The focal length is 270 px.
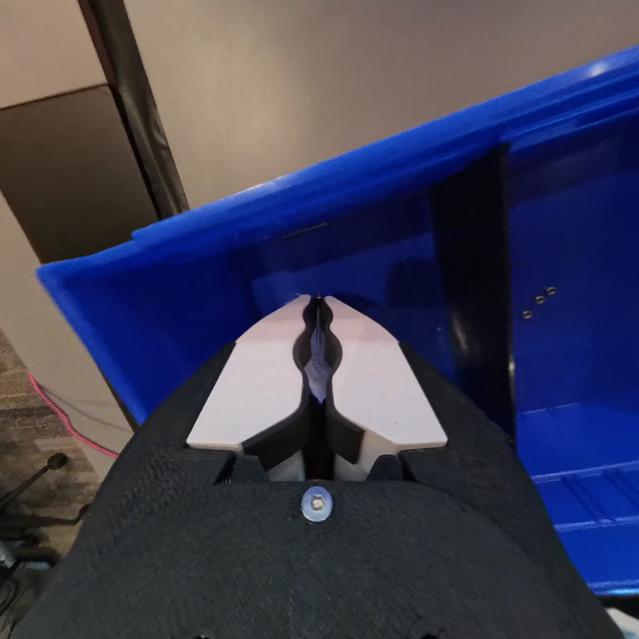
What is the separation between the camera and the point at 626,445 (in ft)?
0.566

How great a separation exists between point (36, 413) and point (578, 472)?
5.992 ft

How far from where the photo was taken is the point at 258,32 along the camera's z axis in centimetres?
13.4

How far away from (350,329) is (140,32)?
0.607ft

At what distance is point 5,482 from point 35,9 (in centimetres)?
224.9

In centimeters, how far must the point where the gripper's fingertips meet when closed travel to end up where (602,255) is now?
17.7

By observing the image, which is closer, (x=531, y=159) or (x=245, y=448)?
(x=245, y=448)

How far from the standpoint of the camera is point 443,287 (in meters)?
0.173

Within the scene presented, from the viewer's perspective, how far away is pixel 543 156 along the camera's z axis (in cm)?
14.6

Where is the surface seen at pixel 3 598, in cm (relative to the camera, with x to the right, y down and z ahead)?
(-132.9, 117.4, 112.8)

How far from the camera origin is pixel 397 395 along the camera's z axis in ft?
0.247

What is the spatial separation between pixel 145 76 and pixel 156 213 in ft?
0.229

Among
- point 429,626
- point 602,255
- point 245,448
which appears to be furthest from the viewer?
point 602,255

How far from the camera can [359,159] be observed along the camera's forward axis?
6.6 cm

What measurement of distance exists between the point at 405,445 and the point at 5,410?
1899 mm

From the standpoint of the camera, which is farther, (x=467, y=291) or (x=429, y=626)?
(x=467, y=291)

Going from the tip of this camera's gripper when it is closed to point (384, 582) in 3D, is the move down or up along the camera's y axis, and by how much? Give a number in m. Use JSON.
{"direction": "down", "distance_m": 0.049}

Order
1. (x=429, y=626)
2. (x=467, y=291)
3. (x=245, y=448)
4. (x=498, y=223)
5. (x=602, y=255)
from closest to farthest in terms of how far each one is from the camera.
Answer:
(x=429, y=626) < (x=245, y=448) < (x=498, y=223) < (x=467, y=291) < (x=602, y=255)

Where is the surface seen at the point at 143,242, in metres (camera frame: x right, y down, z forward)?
(-0.052, -0.023, 0.079)

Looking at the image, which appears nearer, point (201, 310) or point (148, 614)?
point (148, 614)

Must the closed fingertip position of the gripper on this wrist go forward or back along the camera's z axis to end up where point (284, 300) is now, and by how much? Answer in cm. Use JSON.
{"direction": "forward", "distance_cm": 4.5}

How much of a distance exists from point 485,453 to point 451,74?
0.574ft

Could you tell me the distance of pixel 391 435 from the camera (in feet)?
0.213

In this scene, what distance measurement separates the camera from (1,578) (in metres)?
1.133

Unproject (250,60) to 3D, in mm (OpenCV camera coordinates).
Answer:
(-36, -134, 139)

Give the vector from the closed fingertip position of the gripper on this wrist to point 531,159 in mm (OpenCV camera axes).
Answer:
(116, -78, 3)

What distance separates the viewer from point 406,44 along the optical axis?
0.435 feet
